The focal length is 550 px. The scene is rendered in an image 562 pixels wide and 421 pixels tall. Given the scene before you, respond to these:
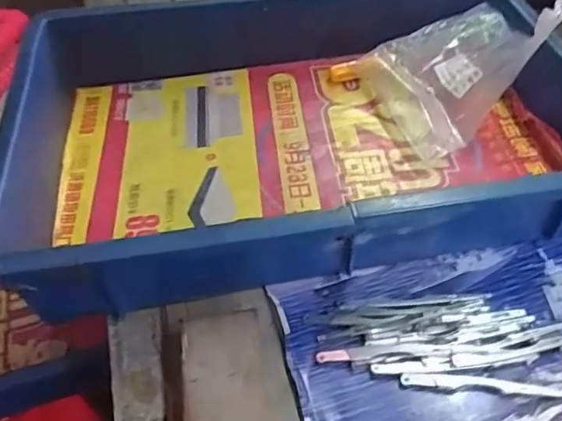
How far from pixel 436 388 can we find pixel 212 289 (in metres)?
0.150

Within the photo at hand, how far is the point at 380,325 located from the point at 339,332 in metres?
0.026

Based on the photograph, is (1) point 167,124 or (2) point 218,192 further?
(1) point 167,124

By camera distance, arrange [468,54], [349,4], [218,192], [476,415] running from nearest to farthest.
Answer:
1. [476,415]
2. [218,192]
3. [468,54]
4. [349,4]

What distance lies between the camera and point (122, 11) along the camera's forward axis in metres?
0.499

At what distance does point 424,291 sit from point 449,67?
22.7 cm

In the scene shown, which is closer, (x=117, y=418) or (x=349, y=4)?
(x=117, y=418)

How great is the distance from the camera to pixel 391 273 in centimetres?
38.3

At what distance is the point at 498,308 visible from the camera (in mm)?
358

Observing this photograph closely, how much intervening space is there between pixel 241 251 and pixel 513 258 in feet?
0.668

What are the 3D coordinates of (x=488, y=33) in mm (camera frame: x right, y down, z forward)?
(190, -162, 491)

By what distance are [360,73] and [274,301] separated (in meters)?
0.262

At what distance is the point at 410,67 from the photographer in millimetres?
507

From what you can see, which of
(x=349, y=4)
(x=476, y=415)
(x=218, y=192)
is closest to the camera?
(x=476, y=415)

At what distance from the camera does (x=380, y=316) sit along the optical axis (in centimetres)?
35.6

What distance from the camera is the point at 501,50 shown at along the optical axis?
46.7 cm

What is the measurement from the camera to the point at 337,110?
1.641 ft

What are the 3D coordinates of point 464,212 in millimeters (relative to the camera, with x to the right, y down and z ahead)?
(116, 1, 342)

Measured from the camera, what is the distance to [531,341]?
0.339 metres

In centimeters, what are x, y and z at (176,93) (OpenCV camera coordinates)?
(-9.7, -11.1, 52.7)

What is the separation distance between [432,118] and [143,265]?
281 millimetres

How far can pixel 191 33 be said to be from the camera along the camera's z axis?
0.521 m

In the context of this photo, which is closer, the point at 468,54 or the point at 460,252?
the point at 460,252
